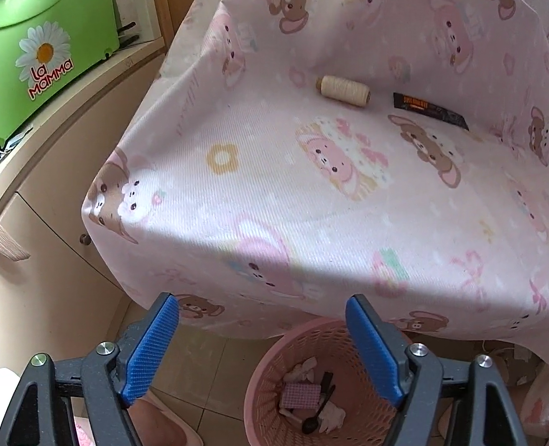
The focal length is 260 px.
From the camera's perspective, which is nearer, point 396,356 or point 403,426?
point 403,426

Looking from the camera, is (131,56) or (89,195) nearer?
(89,195)

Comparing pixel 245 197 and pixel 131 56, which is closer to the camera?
pixel 245 197

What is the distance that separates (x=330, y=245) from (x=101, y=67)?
483 millimetres

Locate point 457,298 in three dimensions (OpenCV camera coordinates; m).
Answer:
(0.107, 0.042, 0.117)

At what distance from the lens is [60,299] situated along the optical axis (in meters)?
0.299

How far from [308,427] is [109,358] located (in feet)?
1.586

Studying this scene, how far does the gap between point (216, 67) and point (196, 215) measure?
0.440 ft

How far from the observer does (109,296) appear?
43.2 centimetres

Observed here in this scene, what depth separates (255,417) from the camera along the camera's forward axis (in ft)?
0.814

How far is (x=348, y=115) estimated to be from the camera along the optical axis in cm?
21.5

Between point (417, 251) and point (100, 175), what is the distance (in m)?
0.220

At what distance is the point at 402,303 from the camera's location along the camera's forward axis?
12.6cm

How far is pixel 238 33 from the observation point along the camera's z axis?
8.02 inches

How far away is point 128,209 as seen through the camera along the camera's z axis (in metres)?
0.151

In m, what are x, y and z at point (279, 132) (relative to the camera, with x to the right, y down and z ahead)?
(0.004, -0.072, 0.197)

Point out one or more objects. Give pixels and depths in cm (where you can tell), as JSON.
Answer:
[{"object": "cream thread spool", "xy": [342, 90]}, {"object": "green storage box", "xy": [6, 61]}, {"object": "pink bear-print seat cover", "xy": [303, 199], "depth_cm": 15.6}, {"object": "black wrapper", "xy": [430, 110], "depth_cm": 22.5}, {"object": "cream cabinet", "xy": [11, 266]}]

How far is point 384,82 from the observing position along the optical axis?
0.226 meters
